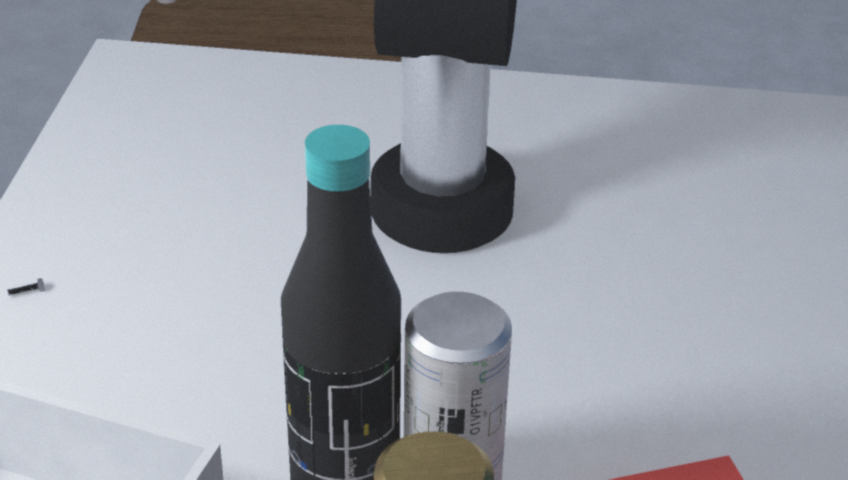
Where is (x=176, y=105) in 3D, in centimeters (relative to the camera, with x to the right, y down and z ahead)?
(-18.9, -10.2, 114.5)

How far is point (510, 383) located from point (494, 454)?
5.29 inches

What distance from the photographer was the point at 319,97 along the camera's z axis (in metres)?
1.157

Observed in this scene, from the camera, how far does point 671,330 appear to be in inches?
37.20

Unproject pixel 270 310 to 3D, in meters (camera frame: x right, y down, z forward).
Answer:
(-0.097, 0.045, 0.954)

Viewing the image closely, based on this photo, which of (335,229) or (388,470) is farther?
(335,229)

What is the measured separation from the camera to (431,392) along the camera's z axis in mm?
738

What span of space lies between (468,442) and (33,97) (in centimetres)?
210.2

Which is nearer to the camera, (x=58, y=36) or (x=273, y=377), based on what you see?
(x=273, y=377)

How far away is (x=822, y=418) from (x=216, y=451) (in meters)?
0.361

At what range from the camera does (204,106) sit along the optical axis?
1.144m

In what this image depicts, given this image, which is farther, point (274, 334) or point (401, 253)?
point (401, 253)

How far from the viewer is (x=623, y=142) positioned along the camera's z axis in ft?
3.655

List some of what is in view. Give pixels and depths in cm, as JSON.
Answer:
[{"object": "bolt", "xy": [28, 287], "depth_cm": 96.1}]

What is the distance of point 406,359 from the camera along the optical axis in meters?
0.746

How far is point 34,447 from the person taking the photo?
81.2 cm

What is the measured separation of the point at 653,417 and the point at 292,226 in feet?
0.949

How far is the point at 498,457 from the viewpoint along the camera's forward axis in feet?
2.554
